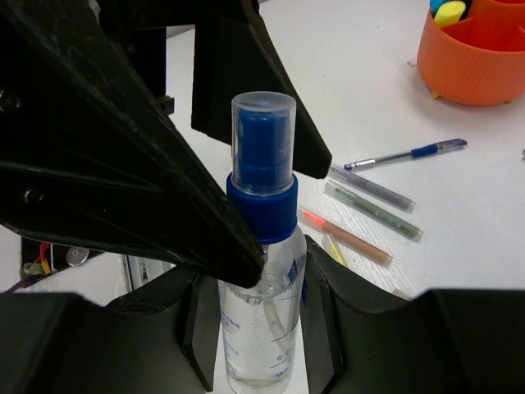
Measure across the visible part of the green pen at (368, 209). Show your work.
Real span ≈ 11.8 cm
Edges: (325, 185), (420, 237)
Apparent span = √((420 - 325)² + (237 - 185)²) = 108 px
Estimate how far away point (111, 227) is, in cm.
9.4
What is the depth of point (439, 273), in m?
0.324
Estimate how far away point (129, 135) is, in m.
0.074
